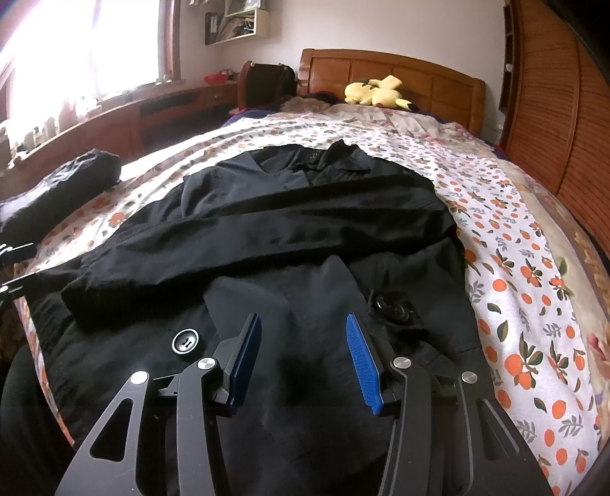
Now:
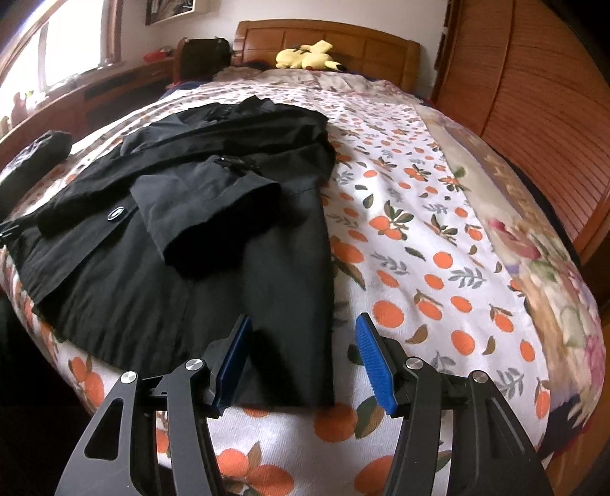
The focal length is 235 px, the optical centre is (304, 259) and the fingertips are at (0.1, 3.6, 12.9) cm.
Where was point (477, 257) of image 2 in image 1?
[579, 394]
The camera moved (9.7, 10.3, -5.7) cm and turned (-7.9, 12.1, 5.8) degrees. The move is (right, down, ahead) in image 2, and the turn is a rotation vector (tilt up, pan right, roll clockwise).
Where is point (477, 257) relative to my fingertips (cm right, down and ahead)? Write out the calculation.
Same point in image 1: (579, 394)
Lens distortion: too large to triangulate
Estimated depth ≈ 20.7 cm
Right of the camera ≈ 18.9 cm
Down from the camera ≈ -0.3 cm
From the fingertips = (right, down, depth) - fingertips = (18.9, -0.3, 20.7) - (0.1, 3.6, 12.9) = (18.8, -3.9, 7.8) cm
Between the fingers? no
